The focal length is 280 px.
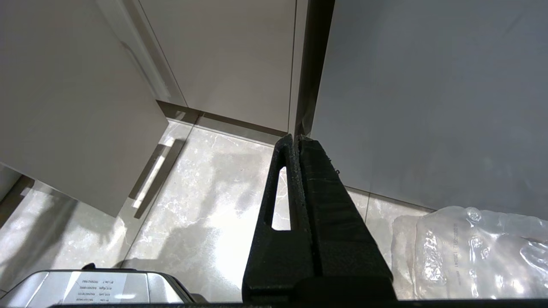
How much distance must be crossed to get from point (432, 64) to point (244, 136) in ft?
1.85

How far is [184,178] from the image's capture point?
803mm

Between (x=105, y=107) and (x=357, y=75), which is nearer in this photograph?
(x=357, y=75)

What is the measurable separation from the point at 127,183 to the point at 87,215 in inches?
6.61

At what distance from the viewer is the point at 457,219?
0.61 metres

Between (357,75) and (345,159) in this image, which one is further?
(345,159)

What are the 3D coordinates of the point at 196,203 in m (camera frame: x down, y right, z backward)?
(0.137, -0.223, -0.774)

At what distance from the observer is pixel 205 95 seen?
707 millimetres

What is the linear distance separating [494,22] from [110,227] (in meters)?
0.89

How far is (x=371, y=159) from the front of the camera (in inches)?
22.24

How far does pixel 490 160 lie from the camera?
46.0 centimetres

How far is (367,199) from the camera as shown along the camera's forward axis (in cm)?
71.7

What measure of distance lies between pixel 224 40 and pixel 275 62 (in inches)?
4.05

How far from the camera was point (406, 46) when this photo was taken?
0.34 metres

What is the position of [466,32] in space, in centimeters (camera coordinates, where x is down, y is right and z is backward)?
(-13.5, 20.9, -30.0)

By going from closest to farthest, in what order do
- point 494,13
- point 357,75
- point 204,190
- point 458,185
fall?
point 494,13
point 357,75
point 458,185
point 204,190

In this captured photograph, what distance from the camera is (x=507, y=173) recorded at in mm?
476

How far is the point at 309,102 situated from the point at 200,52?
257 mm

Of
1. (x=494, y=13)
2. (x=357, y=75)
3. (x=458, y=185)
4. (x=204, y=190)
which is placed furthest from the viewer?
(x=204, y=190)

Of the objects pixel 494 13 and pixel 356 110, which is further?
pixel 356 110

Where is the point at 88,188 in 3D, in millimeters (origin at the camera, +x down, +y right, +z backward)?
(74, -421, -616)

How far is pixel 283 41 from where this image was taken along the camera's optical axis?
0.47 m

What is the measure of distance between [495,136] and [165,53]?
644mm
